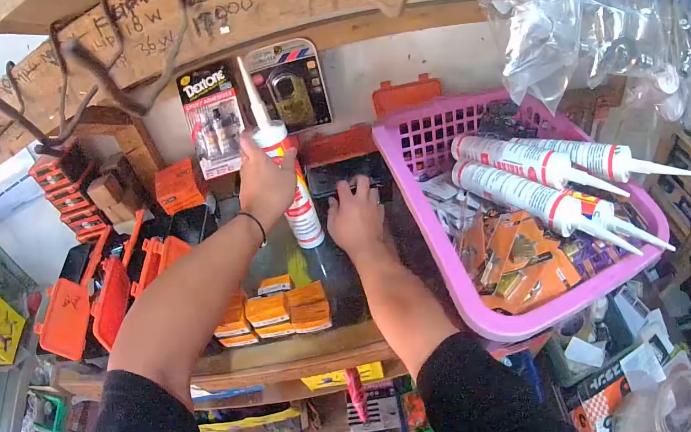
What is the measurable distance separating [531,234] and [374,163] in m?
0.342

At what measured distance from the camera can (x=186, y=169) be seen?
1.947 ft

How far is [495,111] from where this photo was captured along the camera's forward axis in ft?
1.833

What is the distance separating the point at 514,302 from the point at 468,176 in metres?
0.229

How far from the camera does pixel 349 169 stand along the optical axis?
0.620 meters

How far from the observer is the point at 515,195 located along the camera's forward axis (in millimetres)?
400

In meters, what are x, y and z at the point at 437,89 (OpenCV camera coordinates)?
(0.188, -0.254, 0.636)

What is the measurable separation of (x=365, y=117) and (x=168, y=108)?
41.2 centimetres

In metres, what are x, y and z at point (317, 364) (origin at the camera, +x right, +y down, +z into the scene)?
(-0.036, 0.204, 0.435)

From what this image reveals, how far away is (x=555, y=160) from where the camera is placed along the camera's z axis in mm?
384

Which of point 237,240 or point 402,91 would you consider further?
point 402,91

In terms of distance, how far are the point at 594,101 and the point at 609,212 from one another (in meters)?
0.560

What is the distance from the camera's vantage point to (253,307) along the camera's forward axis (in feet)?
1.355

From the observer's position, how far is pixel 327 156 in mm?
637

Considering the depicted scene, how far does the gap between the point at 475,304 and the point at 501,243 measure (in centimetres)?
8.4

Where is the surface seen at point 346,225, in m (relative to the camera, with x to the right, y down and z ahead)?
(0.001, 0.015, 0.514)

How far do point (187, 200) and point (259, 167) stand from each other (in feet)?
0.912

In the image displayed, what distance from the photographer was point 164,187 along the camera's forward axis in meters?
0.596

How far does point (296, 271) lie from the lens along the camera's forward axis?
2.384 ft
